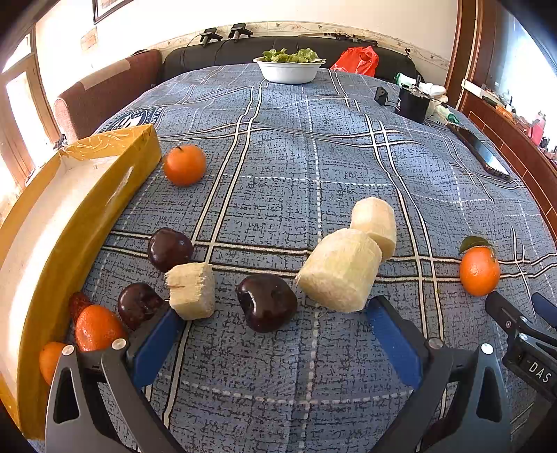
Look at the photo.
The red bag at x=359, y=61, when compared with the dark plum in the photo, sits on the right.
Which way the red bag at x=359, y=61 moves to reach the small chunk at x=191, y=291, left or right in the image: left.
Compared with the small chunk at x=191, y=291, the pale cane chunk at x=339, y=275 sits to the right in the photo.
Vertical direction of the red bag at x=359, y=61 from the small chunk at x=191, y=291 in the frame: up
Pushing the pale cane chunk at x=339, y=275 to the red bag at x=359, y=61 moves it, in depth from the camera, farther
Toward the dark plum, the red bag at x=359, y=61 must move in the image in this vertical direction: down.
